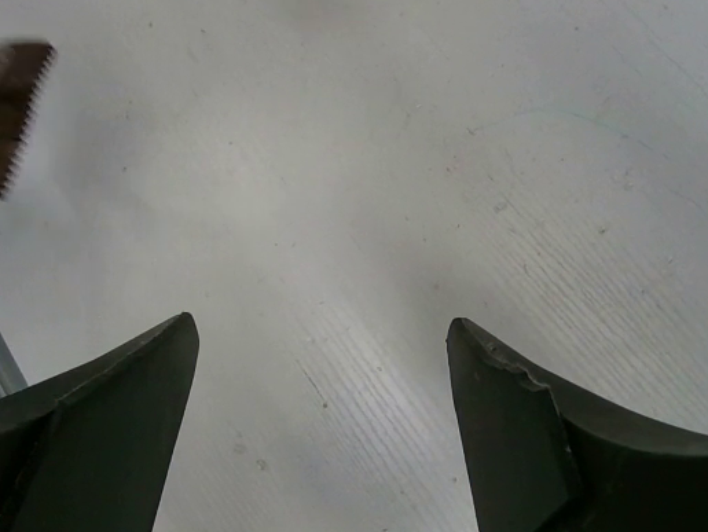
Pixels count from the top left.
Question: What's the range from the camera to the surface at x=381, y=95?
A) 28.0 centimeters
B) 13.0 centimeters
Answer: A) 28.0 centimeters

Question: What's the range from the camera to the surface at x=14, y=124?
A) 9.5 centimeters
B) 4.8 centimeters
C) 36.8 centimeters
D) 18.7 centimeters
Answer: D) 18.7 centimeters

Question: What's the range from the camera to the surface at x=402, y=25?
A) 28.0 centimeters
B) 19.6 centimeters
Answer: A) 28.0 centimeters

